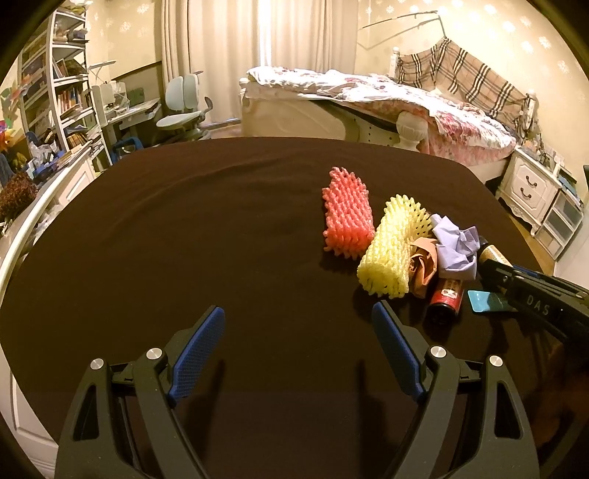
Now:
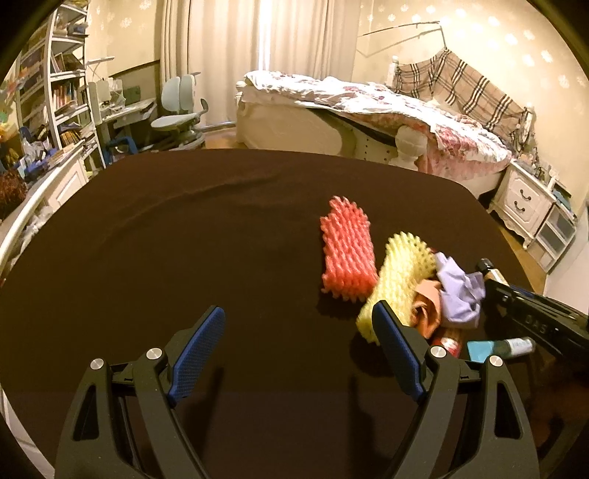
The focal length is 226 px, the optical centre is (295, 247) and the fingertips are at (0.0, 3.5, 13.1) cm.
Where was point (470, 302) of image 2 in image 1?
[466, 254]
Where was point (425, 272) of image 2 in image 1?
[422, 231]
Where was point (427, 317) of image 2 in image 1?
[424, 267]
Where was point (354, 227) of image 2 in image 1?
[353, 193]
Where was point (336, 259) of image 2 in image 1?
[335, 217]
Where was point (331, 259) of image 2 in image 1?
[331, 218]
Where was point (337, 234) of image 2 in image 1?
[336, 198]
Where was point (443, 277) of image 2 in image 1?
[438, 232]
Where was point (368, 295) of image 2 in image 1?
[367, 248]
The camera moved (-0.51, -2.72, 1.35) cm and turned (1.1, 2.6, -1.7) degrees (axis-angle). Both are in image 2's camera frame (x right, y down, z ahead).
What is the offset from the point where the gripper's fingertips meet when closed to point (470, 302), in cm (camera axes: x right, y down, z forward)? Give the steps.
In image 1: (466, 254)
Lens distortion: too large to triangulate
Depth by eye ≈ 12.0 cm
Right of the camera ≈ 12.3 cm
Down from the camera ≈ 3.8 cm
From the fingertips = (right, down, depth) - fingertips = (12.3, 3.8, 12.0) - (0.0, 3.5, 13.1) = (12.3, 0.3, -1.1) cm
Between the fingers? no
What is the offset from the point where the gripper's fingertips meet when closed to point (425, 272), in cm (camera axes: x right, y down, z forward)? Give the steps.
In image 1: (422, 231)
Lens distortion: too large to triangulate
Depth by eye ≈ 15.4 cm
Right of the camera ≈ 10.1 cm
Down from the camera ≈ 1.9 cm
From the fingertips = (right, down, depth) - fingertips = (10.1, 1.9, 15.4) - (0.0, 3.5, 13.1) = (10.1, -1.6, 2.3) cm
Between the fingers? no
